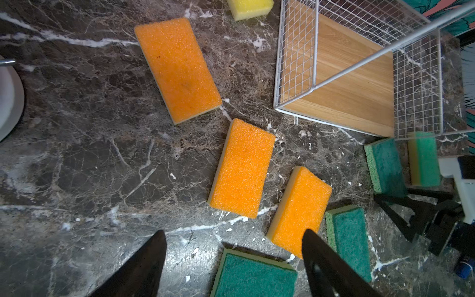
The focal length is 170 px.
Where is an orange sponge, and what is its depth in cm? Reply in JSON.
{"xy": [167, 40], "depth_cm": 20.9}
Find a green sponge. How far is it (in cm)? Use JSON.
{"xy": [249, 274], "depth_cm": 21.9}
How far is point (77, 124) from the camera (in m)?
0.188
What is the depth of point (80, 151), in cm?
18.7
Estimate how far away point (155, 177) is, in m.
0.210
